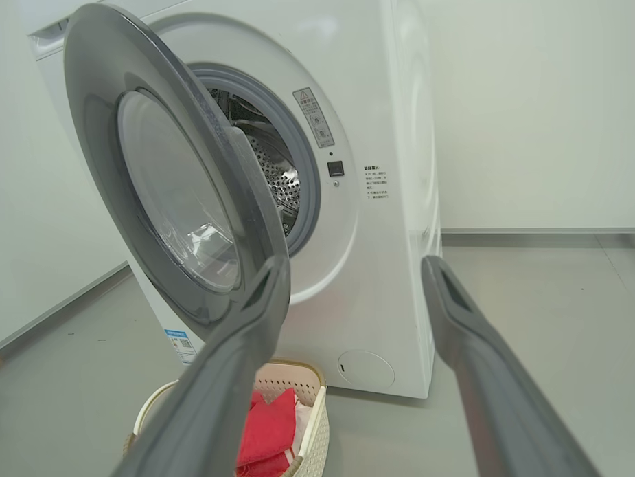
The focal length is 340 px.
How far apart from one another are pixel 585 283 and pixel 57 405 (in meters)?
1.35

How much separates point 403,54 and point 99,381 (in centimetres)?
100.6

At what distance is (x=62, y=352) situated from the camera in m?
1.04

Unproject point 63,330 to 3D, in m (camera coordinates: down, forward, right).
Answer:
(0.318, 1.177, -0.871)

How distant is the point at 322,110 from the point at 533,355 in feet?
2.03

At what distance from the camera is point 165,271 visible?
21.97 inches

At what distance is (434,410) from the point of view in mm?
580

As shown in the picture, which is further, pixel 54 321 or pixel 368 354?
pixel 54 321

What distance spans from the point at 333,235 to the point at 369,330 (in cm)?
17.3

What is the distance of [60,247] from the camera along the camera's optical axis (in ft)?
3.80

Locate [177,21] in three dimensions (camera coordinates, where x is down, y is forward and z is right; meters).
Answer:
(-0.257, 0.424, -0.166)

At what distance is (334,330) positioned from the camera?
574 mm

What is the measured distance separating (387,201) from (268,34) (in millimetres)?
238

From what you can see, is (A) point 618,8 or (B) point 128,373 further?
(B) point 128,373

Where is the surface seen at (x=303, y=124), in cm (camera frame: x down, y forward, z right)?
(-15.0, 46.0, -1.8)

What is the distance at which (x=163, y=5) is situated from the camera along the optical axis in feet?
1.38

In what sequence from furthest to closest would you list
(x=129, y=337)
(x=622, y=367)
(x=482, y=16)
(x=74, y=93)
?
(x=129, y=337), (x=482, y=16), (x=622, y=367), (x=74, y=93)

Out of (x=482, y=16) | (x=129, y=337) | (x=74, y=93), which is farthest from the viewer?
(x=129, y=337)

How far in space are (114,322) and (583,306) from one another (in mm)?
1362

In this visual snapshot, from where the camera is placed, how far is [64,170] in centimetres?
118.6

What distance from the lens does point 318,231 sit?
1.720 ft

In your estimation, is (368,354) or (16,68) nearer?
(368,354)

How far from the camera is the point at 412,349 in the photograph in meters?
0.54
